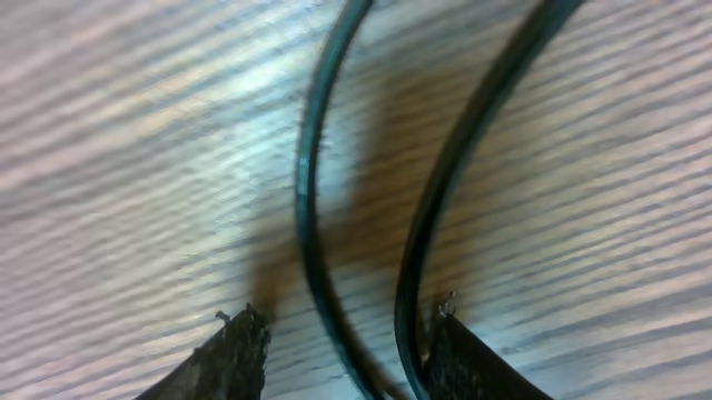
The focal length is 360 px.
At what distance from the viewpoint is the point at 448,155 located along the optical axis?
87 mm

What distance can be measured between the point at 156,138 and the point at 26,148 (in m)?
0.037

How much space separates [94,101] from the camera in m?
0.090

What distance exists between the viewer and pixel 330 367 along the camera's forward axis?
0.102m

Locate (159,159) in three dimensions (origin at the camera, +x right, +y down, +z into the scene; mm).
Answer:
(-50, -10, 92)

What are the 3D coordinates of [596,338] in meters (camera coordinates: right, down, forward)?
(0.064, 0.037, 0.094)

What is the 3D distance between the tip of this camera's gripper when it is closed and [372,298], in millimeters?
10

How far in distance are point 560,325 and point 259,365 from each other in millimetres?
78

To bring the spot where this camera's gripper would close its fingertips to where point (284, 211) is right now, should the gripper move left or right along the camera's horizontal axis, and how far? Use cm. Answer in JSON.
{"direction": "left", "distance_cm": 1.7}

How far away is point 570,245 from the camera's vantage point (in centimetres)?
8.9

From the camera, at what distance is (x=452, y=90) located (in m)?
0.083

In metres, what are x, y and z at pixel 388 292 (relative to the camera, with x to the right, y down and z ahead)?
(0.010, 0.025, 0.096)

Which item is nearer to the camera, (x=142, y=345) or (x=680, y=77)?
(x=680, y=77)

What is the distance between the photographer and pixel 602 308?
0.092 metres

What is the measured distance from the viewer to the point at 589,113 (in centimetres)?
8.2

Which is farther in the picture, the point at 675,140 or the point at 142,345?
the point at 142,345

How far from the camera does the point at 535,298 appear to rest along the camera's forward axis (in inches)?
3.66

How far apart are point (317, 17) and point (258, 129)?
0.097 ft

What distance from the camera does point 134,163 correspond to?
9.3cm

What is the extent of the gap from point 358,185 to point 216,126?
0.038 metres

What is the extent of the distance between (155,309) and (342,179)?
0.217 feet

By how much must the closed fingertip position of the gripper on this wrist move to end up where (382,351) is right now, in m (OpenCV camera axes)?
(0.008, 0.008, 0.005)

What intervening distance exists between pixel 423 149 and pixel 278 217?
0.132ft
